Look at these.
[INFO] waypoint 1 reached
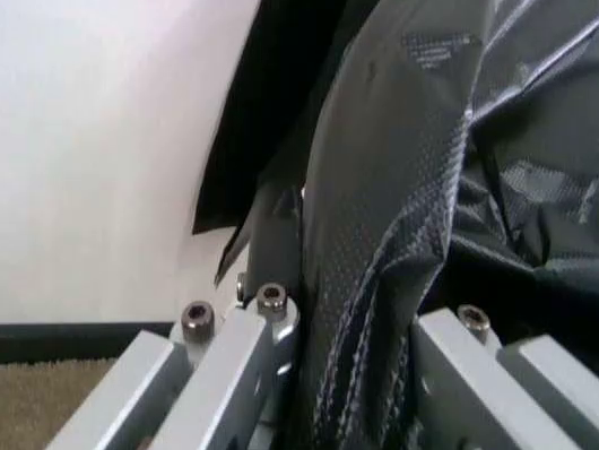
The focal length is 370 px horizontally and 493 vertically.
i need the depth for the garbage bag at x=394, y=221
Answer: 0.092 m
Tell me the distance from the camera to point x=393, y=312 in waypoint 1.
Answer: 0.090 m
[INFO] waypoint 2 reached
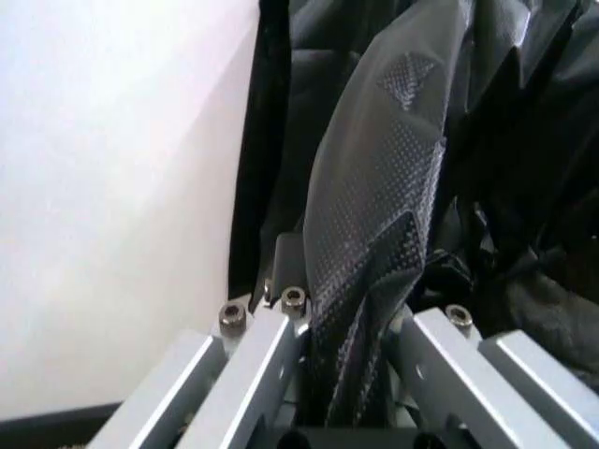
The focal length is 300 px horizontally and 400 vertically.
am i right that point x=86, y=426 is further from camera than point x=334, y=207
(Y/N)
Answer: Y
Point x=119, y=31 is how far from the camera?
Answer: 0.236 m
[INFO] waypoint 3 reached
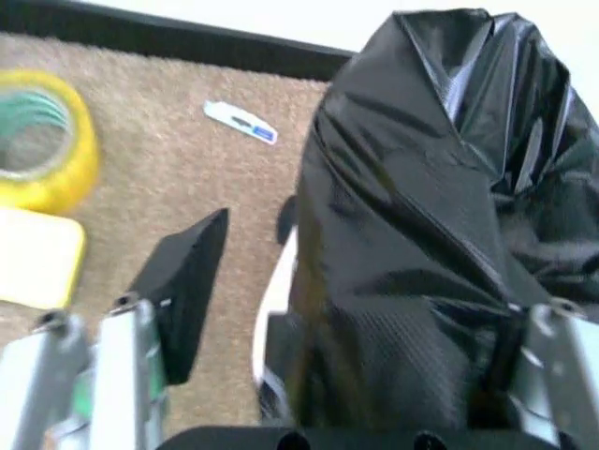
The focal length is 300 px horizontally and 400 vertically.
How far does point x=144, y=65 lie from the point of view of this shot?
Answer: 0.429 m
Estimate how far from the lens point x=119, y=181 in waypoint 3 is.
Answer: 0.376 m
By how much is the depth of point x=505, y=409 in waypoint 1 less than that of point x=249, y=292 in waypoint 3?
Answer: 0.320 m
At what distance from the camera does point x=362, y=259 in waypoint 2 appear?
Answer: 0.093 m
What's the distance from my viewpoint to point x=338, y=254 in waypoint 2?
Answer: 0.097 m
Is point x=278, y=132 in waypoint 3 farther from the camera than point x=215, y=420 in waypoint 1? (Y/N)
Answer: Y
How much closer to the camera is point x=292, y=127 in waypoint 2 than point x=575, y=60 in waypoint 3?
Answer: 0.313 m
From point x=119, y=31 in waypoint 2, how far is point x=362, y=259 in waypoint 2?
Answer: 0.247 m
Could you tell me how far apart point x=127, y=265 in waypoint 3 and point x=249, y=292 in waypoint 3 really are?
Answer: 0.145 m
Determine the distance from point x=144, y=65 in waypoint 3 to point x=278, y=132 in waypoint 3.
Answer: 0.202 m
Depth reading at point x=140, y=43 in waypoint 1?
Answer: 0.247 m
